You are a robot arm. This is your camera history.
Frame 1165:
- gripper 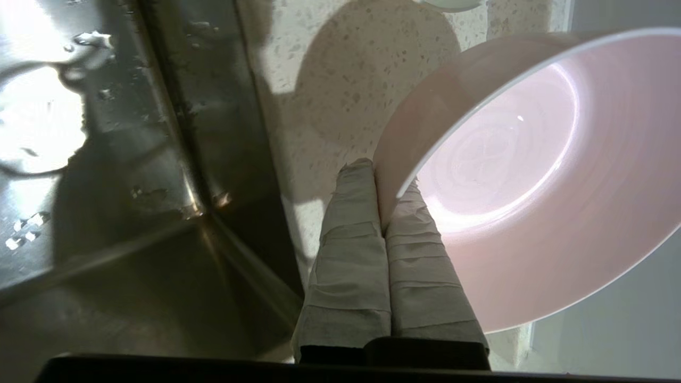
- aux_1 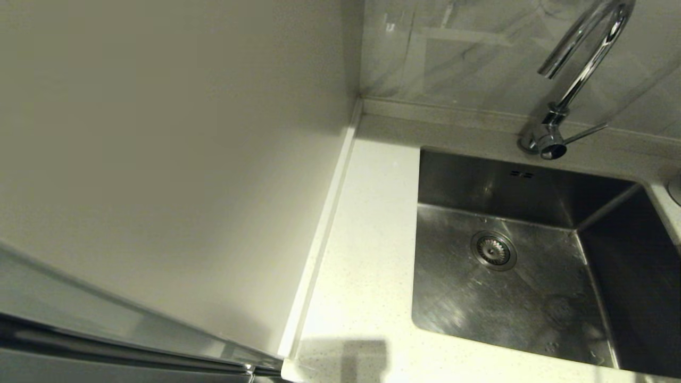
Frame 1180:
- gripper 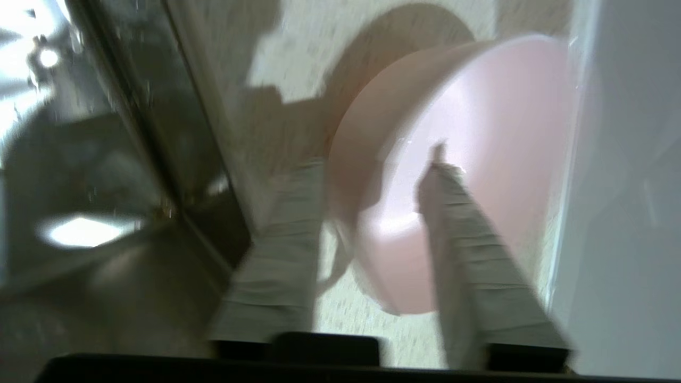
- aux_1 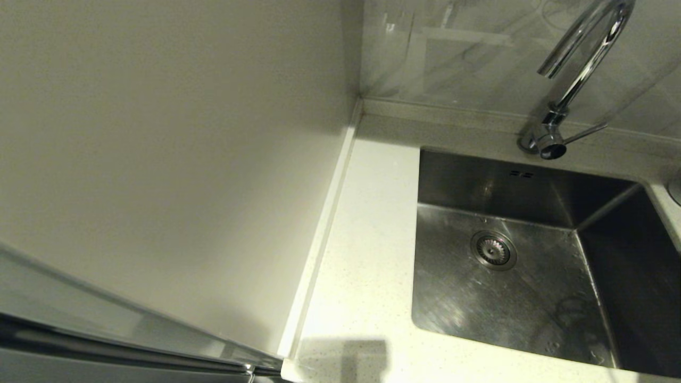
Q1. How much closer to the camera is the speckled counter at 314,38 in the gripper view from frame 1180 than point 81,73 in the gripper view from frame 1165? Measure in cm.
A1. 15.9 cm

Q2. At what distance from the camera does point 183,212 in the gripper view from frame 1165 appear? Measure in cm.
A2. Around 38.4 cm

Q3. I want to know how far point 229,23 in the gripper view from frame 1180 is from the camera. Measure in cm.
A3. Around 12.8 cm

